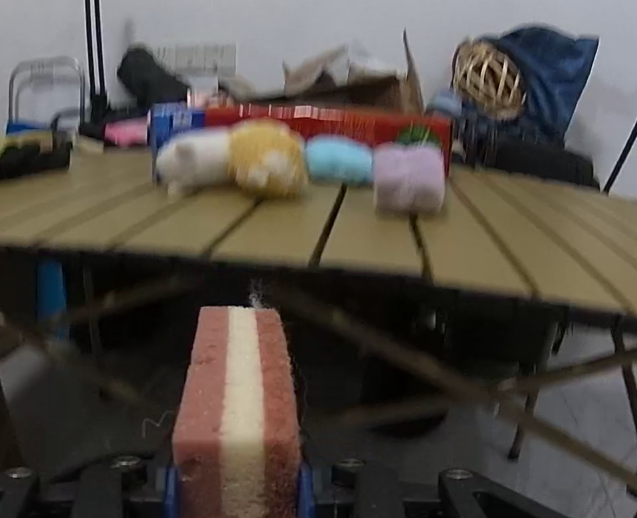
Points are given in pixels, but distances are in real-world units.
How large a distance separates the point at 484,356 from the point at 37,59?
152.9cm

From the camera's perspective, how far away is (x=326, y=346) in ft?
3.99

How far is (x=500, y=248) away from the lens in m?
0.32

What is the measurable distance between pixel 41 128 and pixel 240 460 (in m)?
1.45

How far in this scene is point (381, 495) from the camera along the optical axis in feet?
0.27

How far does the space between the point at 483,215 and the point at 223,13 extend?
1.13 m

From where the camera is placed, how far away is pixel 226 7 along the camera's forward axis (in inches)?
49.23

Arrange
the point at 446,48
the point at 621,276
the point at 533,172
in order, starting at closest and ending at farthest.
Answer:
the point at 621,276 < the point at 533,172 < the point at 446,48

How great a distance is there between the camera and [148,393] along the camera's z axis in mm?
956

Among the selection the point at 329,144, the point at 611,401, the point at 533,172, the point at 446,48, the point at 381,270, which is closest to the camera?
the point at 381,270

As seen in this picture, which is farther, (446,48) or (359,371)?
(446,48)

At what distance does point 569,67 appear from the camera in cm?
100.9

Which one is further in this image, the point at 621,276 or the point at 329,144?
the point at 329,144

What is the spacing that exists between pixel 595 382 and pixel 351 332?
1068mm

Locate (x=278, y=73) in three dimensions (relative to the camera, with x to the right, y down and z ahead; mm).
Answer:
(-95, -510, 1299)

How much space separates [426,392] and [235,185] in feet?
1.83

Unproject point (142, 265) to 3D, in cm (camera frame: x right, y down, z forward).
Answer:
(-9.7, 0.2, 26.2)

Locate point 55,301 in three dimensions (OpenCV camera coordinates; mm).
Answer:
(-655, 95, 1118)

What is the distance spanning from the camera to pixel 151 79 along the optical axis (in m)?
1.21

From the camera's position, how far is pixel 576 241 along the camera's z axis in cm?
36.5

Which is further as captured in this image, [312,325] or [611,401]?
[312,325]

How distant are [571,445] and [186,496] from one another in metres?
0.35

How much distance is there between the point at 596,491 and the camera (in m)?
0.74
